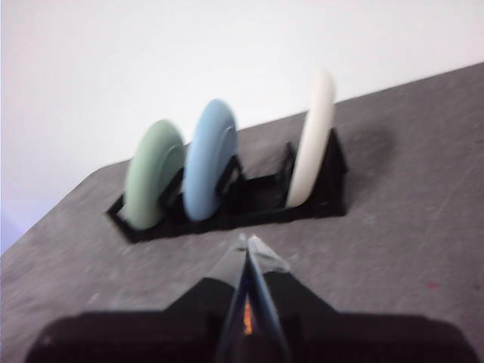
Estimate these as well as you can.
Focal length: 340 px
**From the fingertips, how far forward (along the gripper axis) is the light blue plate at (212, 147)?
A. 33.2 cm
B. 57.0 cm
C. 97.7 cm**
A

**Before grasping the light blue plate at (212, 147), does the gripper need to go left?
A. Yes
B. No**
A

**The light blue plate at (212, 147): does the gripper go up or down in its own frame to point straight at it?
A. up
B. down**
B

